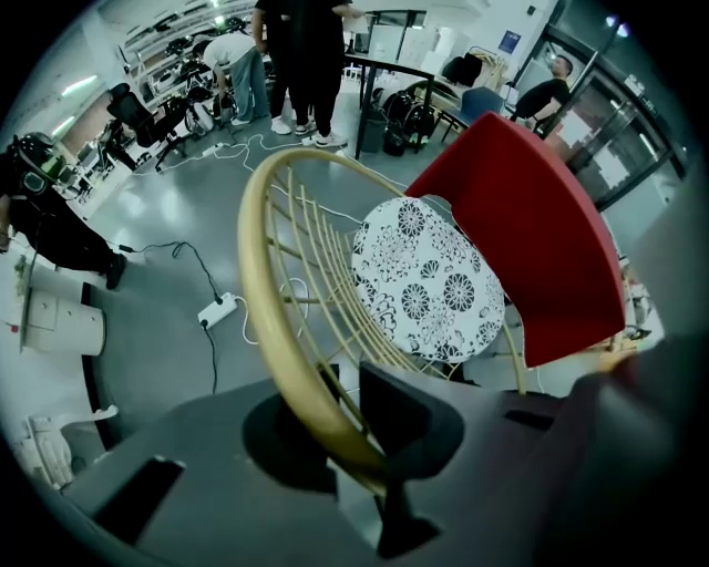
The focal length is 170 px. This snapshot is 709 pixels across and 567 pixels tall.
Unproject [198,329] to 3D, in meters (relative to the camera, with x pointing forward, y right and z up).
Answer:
(0.611, -0.727, -0.218)

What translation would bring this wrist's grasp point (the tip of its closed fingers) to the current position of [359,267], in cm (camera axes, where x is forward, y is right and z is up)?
(20.8, 0.6, 8.5)

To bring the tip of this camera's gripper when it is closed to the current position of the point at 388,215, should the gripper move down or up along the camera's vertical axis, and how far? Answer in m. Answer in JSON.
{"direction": "up", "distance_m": 0.210}

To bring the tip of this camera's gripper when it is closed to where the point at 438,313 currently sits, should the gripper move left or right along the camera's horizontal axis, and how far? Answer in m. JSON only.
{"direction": "right", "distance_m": 0.174}

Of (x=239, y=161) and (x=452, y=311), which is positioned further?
(x=239, y=161)

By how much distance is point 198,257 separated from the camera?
0.723m

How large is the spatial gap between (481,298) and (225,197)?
1382 millimetres

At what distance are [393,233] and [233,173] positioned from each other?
1303 mm

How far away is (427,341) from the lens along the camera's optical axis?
293mm

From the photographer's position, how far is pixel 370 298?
30.1cm

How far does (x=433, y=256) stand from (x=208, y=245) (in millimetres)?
1086

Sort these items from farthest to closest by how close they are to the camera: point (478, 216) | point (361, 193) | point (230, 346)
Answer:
point (361, 193) → point (230, 346) → point (478, 216)

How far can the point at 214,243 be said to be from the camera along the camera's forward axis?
30.24 inches

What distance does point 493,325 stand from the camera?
1.004ft

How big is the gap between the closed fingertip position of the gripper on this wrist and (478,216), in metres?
0.707

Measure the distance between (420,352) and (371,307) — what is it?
0.123 m

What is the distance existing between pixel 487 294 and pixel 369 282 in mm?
310

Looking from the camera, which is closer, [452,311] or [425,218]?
[452,311]

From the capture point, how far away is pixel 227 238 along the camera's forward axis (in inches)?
31.20

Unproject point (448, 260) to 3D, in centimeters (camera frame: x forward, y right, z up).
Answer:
(38.2, 24.0, 5.7)

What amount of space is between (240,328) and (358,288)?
63.5 cm

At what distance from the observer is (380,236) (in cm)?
34.9

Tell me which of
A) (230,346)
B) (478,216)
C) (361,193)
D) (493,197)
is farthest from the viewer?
(361,193)

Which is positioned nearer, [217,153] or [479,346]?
[479,346]

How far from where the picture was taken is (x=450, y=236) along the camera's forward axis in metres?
0.397

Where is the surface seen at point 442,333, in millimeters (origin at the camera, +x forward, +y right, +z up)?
(304, 182, -101)

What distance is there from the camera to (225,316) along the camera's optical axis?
25.49 inches
